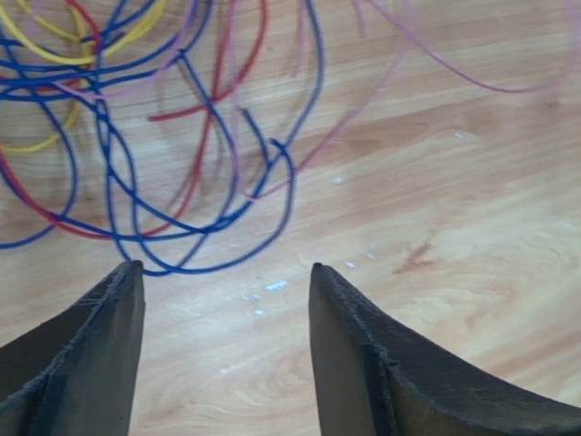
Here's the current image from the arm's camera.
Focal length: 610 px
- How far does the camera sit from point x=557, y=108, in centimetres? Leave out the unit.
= 32.7
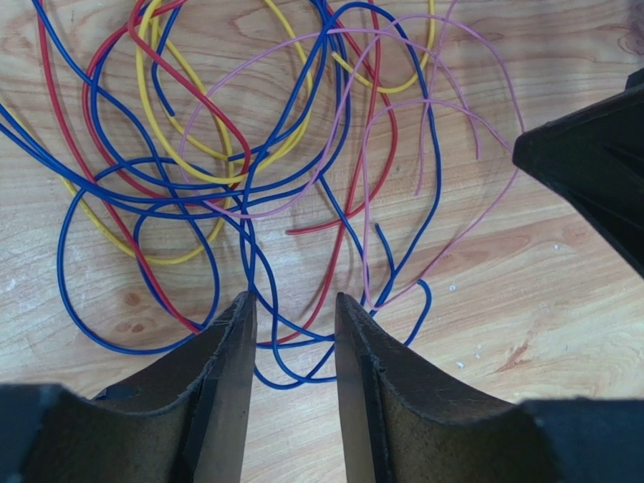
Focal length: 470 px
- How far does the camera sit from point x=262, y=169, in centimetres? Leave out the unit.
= 18.3
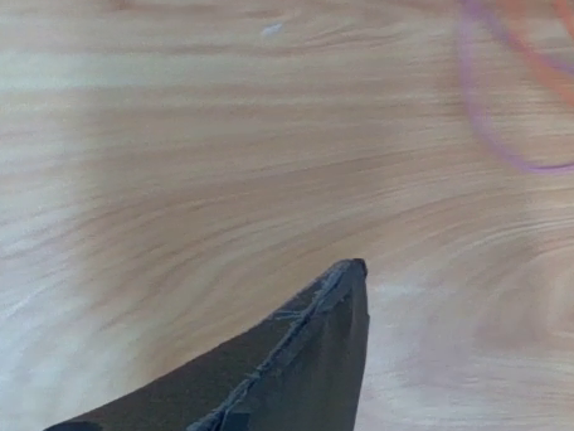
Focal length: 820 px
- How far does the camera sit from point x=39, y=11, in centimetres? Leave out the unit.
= 19.8
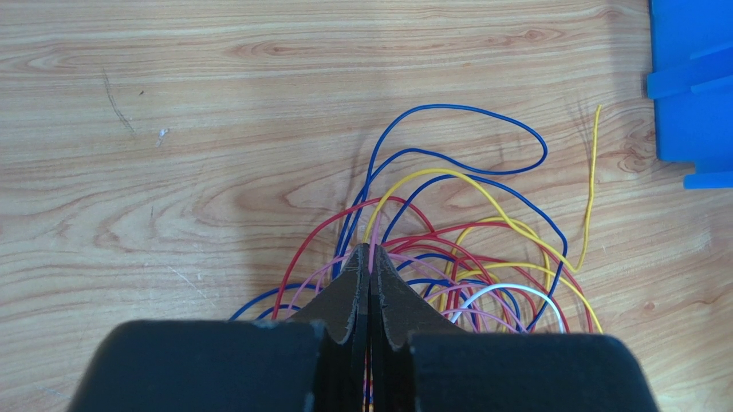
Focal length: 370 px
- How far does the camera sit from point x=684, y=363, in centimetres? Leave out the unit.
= 25.9
